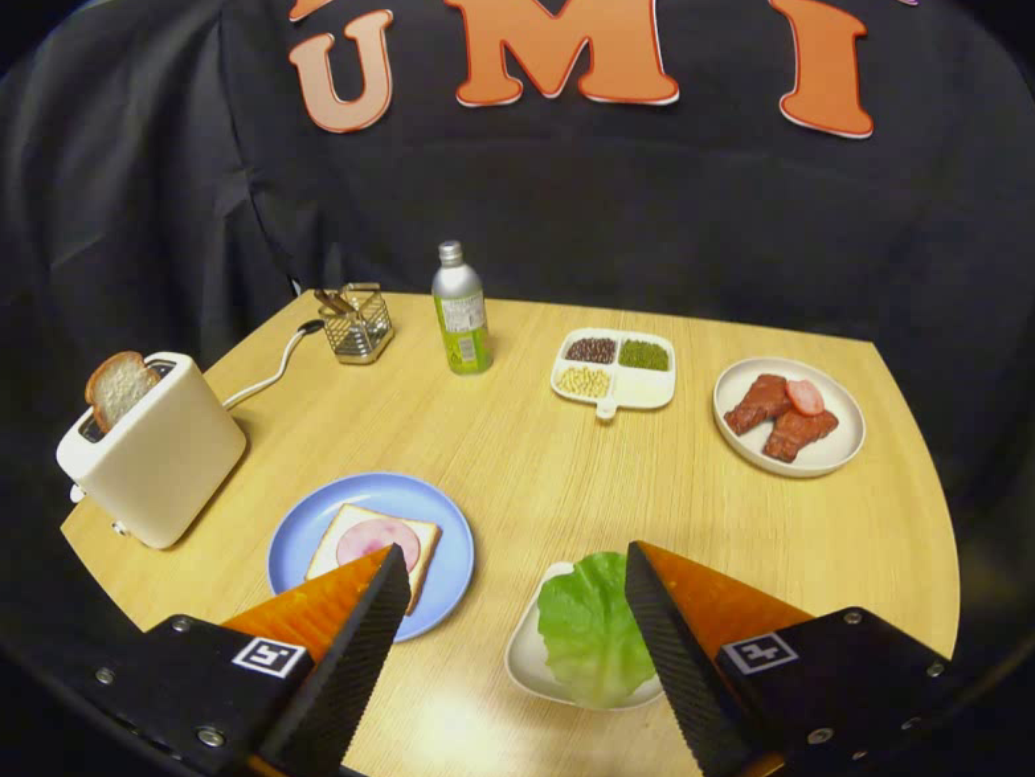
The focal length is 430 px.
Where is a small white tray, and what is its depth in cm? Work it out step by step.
Pixel: (641, 387)
Endpoints: (552, 368), (674, 382)
Size in the image = sqrt((674 - 552)**2 + (382 - 368)**2) = 123 px
Physical size ~ 16.1 cm
Distance = focal length * physical size / size in the image = 430 * 16.1 / 123 = 56.3 cm
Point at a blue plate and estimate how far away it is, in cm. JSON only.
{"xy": [387, 493], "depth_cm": 41.5}
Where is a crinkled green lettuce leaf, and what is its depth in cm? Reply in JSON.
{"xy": [593, 641], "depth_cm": 26.5}
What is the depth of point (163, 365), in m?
0.388
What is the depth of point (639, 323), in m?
0.671
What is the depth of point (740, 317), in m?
0.698
